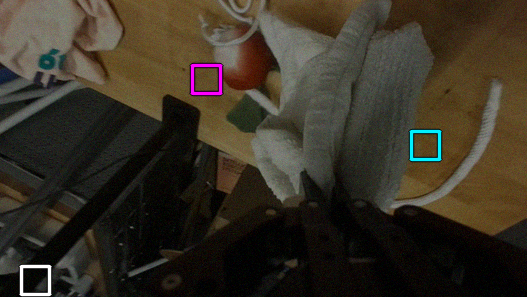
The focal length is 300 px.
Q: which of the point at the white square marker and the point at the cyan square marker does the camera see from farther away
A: The farther one is the point at the cyan square marker.
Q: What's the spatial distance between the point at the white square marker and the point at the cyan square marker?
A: Around 52.6 cm, point to point.
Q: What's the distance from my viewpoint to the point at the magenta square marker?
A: Around 50.2 cm.
